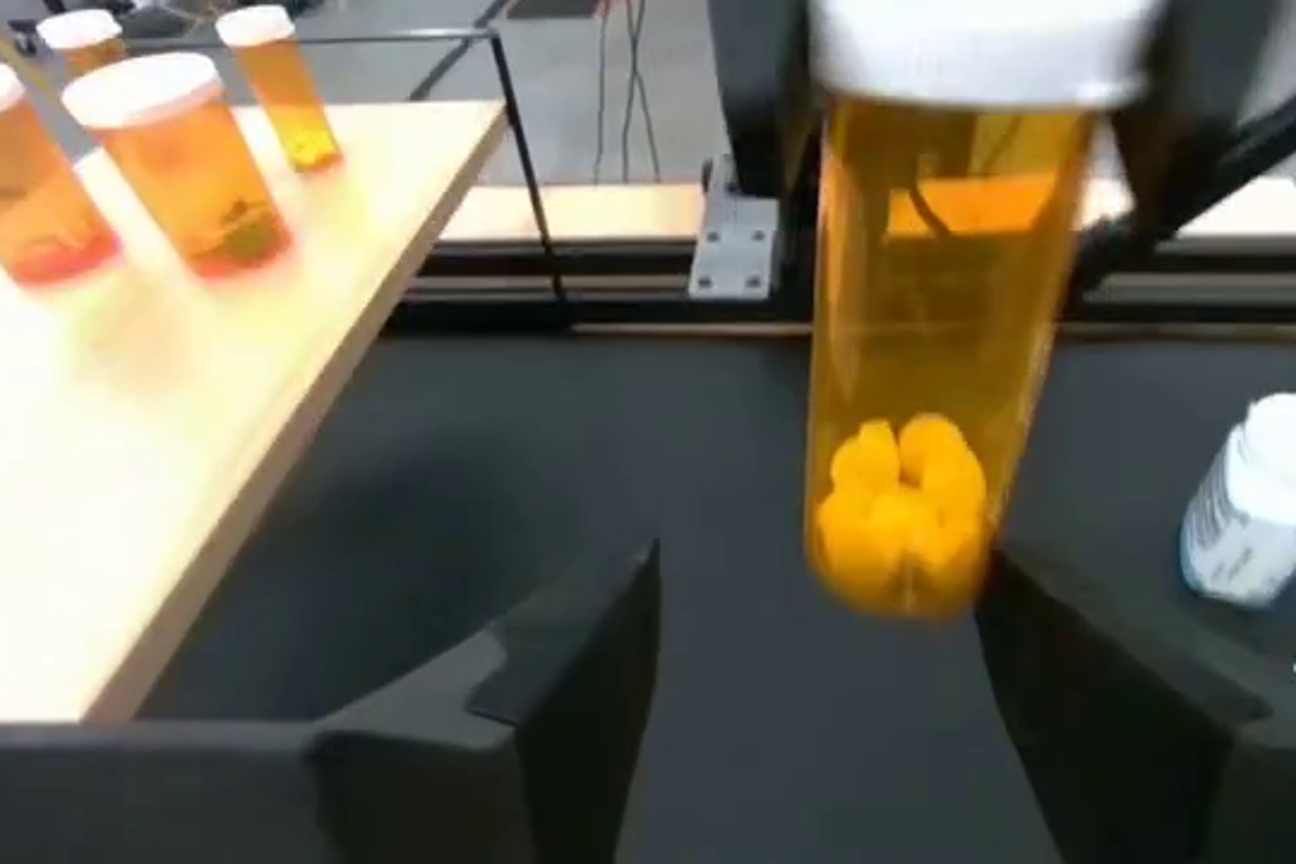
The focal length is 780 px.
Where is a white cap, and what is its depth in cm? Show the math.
Pixel: (932, 51)
Edge pixels: (812, 54), (1138, 54)
Apparent span = 1138 - 812 = 326 px
Physical span ~ 2.4 cm
Depth = focal length * physical span / apparent span = 780 * 2.4 / 326 = 5.7 cm
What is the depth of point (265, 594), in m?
0.37
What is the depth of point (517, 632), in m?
0.07
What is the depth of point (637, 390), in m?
0.46
